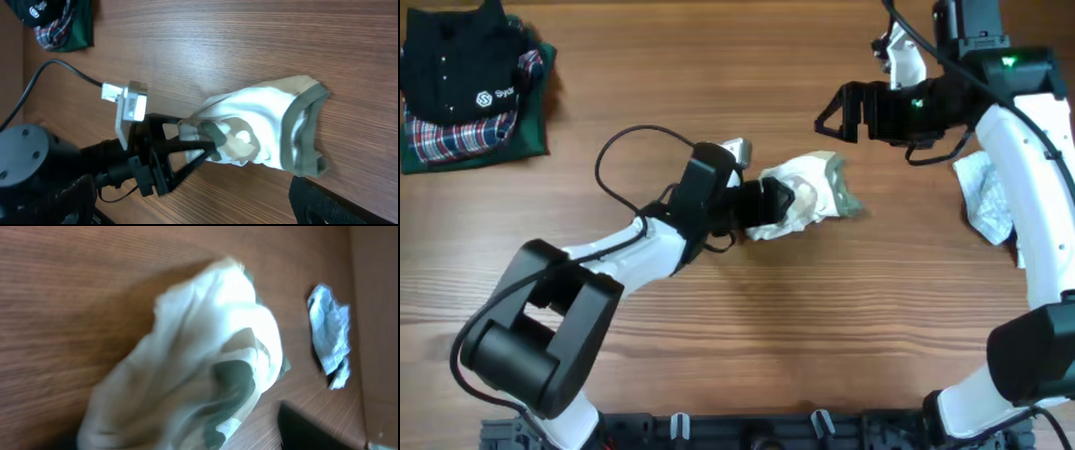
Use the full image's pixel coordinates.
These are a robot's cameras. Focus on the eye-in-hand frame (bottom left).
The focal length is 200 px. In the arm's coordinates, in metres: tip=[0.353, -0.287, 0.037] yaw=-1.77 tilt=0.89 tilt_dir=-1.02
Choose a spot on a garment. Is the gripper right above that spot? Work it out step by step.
Garment: at (199, 363)
Spot straight below the gripper: (166, 400)
Error right in the image: about 0.017 m
Error up in the image: about 0.022 m
Image right, in the arm's axes = (cos(yaw), sin(yaw)) = (cos(-1.77), sin(-1.77)) = (-0.198, -0.980)
Image up, in the arm's axes = (-sin(yaw), cos(yaw)) = (0.980, -0.198)
Move = error right * image right + error up * image up = 0.017 * (-0.198, -0.980) + 0.022 * (0.980, -0.198) = (0.018, -0.021) m
New position = tip + move = (0.353, -0.287) + (0.018, -0.021) = (0.371, -0.308) m
Distance to move = sqrt(0.018^2 + (-0.021)^2) = 0.028 m
Lined up (within 0.02 m)? 0.028 >= 0.02, so no
